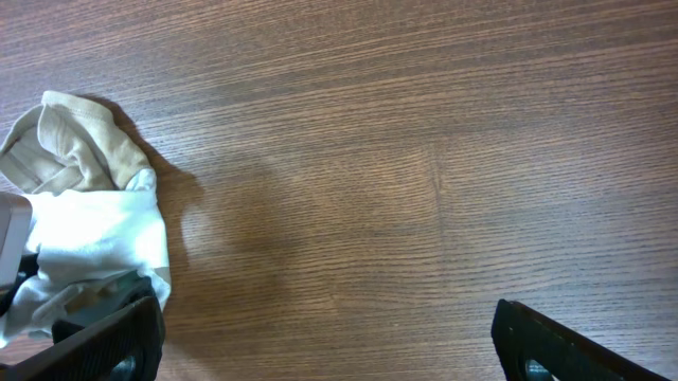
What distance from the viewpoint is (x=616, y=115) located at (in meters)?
0.206

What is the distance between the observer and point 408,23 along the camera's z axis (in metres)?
0.217

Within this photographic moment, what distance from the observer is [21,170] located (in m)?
0.247

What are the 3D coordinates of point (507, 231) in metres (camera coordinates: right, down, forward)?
(0.108, 0.026, 0.215)

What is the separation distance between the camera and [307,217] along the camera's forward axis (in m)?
0.227

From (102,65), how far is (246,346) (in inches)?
8.67

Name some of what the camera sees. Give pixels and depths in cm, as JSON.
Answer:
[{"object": "table", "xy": [425, 159], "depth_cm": 21.8}]

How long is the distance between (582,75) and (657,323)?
0.158m

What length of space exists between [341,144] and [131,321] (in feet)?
0.539

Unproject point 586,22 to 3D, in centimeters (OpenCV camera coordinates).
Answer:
(15.2, -10.1, 20.7)

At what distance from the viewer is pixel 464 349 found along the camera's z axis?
0.220m

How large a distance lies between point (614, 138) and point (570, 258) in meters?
0.078

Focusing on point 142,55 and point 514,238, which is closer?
point 514,238

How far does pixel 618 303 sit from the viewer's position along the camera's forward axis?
210 mm

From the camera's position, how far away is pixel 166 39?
23.3cm

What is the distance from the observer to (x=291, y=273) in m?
0.229
